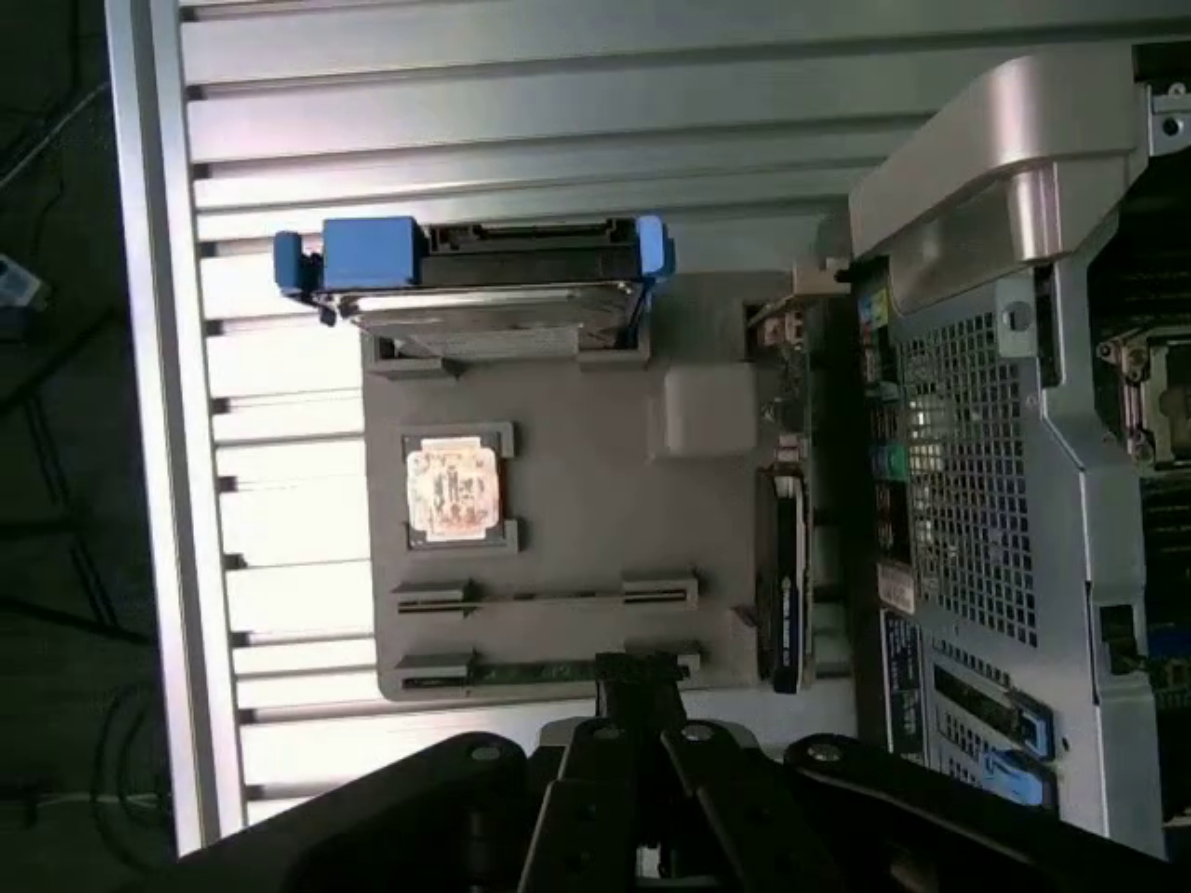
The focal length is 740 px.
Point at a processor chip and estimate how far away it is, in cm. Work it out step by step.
Pixel: (453, 473)
Endpoints: (450, 438), (455, 542)
Size in the image = √((455 − 450)² + (542 − 438)²) = 104 px
Physical size ≈ 4.9 cm
Depth = focal length × physical size ÷ size in the image = 740 × 4.9 ÷ 104 = 34.9 cm
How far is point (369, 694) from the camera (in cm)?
36.9
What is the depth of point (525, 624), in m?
0.361
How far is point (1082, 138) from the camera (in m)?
0.204
